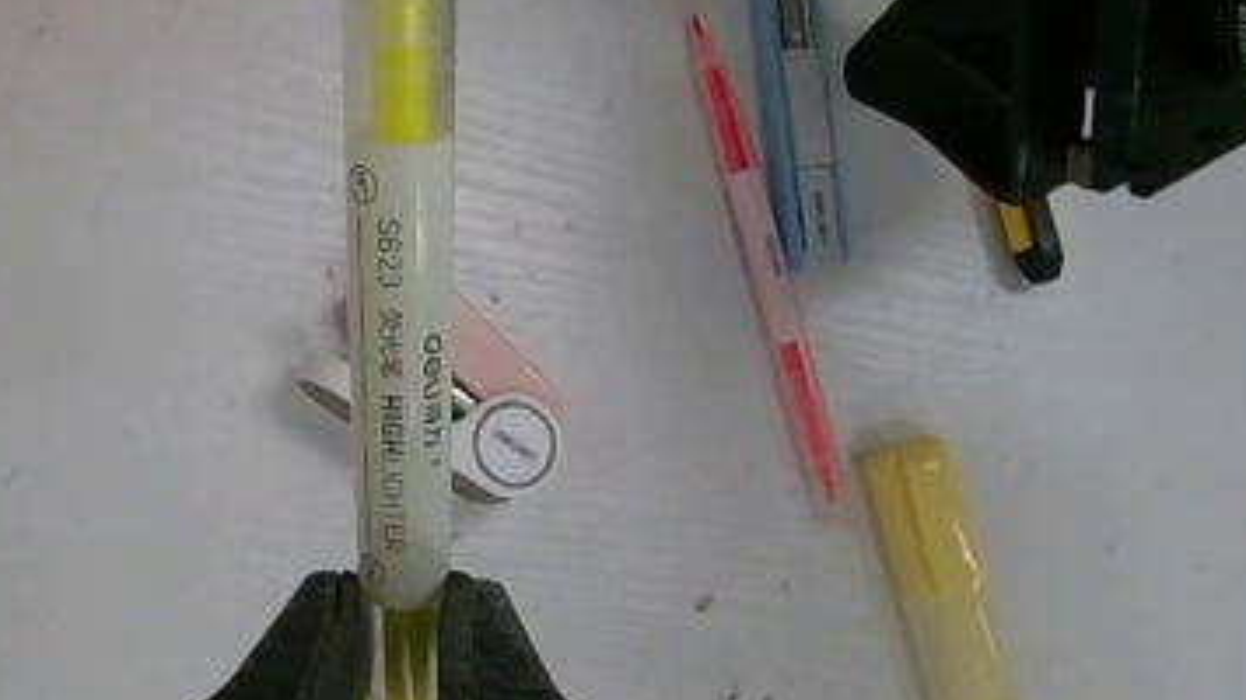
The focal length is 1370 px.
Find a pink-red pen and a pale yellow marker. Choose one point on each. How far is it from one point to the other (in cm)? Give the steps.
Pink-red pen: at (771, 264), depth ≈ 37.2 cm
Pale yellow marker: at (950, 624), depth ≈ 37.5 cm
Gap in the image plane ≈ 11.0 cm
Depth gap = 37.5 - 37.2 = 0.3 cm
Total distance = √(gap in the image plane² + depth gap²) = √(11.0² + 0.3²) = 11.0 cm
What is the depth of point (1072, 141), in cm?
29.9
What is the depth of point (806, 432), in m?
0.375
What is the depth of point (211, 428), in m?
0.341
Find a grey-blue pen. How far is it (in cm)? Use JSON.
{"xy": [782, 15], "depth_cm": 37.6}
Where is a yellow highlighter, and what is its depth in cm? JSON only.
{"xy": [397, 190], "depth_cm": 12.6}
